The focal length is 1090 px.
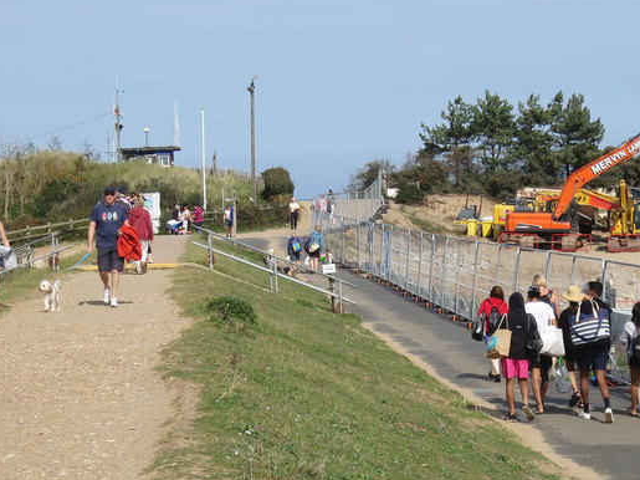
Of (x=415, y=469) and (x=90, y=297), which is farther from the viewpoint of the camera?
(x=90, y=297)

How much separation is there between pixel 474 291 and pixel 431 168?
4995 centimetres

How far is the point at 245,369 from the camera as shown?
12385mm

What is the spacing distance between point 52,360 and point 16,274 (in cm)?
1168

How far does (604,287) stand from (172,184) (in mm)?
44928

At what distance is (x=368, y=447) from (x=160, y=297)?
9.69 m

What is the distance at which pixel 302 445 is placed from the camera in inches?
373

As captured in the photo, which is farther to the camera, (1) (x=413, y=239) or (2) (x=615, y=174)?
(2) (x=615, y=174)

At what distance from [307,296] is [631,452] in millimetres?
16220

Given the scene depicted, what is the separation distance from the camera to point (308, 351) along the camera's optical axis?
1672cm

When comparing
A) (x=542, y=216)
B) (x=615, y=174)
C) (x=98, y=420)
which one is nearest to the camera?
(x=98, y=420)

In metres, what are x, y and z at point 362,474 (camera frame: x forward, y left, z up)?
(9.08, -0.35, -1.95)

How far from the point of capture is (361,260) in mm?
40331

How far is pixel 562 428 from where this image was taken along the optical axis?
14709 mm

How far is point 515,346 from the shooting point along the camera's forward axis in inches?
578

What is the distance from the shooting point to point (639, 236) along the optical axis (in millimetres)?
52528

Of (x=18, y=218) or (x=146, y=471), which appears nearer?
(x=146, y=471)

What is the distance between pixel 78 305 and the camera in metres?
18.6

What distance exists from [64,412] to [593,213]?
162 ft

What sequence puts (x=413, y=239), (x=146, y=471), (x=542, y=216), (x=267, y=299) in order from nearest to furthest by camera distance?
(x=146, y=471), (x=267, y=299), (x=413, y=239), (x=542, y=216)

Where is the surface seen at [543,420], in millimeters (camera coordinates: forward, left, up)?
(15210, -3151, -2549)

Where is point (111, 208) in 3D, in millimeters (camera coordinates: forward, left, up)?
(17772, 3362, 512)

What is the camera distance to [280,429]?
9872 millimetres
